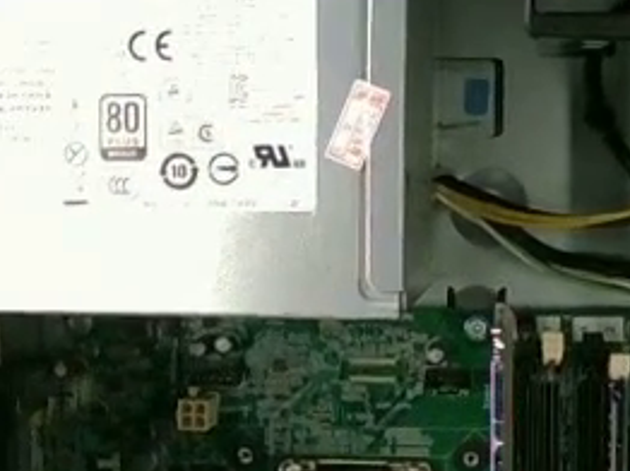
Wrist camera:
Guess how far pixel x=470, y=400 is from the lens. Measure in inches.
approx. 12.1 inches

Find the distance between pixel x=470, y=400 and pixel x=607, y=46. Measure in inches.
approx. 4.9 inches

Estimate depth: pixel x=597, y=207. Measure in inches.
approx. 12.2 inches

